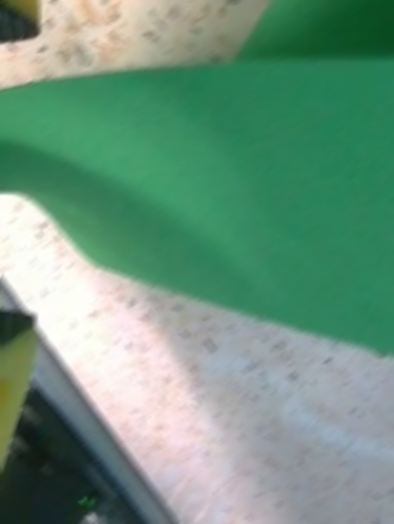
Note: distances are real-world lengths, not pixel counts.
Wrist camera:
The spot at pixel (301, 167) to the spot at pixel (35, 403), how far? Measured in 3D, the distance from the spot at pixel (301, 167) to the spot at pixel (35, 403) is 12.5 inches.
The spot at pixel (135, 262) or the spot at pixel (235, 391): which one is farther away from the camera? For the spot at pixel (135, 262) versus the spot at pixel (235, 391), the deeper object is the spot at pixel (235, 391).
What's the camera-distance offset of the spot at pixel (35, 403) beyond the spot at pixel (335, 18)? The distance from the camera to the spot at pixel (35, 403) minus the distance to the spot at pixel (335, 18) comes out to 12.3 inches.
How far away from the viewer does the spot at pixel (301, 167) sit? From the lens, the spot at pixel (301, 167) is about 4.5 inches away.
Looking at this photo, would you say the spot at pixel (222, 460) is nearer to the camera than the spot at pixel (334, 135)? no
